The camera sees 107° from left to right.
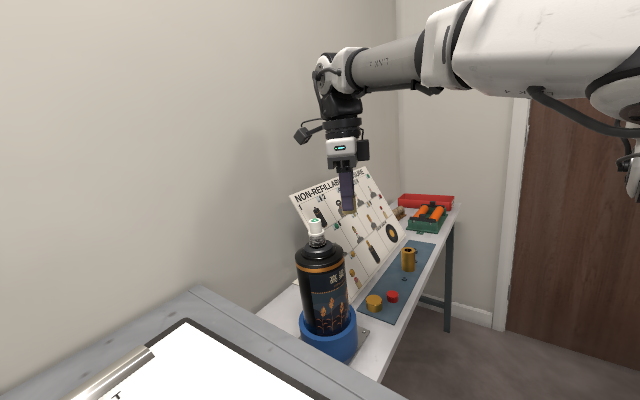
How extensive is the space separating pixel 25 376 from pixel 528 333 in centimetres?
182.1

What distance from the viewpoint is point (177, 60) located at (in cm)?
42.7

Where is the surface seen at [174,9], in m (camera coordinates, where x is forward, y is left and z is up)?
(0.417, 0.254, 0.332)

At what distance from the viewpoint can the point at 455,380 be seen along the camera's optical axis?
3.627 feet

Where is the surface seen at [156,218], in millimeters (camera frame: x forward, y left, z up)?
(417, 285, -32)

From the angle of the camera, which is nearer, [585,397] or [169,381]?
[169,381]

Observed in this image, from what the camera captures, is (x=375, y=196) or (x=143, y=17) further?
(x=375, y=196)

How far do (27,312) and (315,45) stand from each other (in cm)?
82.6

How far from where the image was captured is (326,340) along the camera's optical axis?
0.413 metres

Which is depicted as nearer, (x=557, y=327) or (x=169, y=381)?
(x=169, y=381)

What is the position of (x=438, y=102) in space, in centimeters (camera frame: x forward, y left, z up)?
(120.5, -59.6, 49.1)

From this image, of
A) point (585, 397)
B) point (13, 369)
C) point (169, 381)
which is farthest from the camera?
point (585, 397)

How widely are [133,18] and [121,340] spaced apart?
494 millimetres

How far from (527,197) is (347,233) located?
986 mm

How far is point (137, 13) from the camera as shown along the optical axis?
37.7 centimetres

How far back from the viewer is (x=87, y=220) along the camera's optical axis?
1.139 feet

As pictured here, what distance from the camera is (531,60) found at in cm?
15.4

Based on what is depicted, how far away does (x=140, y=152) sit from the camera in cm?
39.2

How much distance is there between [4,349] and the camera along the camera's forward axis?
295mm

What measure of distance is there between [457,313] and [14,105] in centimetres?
184.2

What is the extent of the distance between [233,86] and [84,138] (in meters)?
0.280

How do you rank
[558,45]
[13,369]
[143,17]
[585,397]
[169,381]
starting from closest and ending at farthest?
[558,45] < [169,381] < [13,369] < [143,17] < [585,397]

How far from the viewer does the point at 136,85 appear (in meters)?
0.382
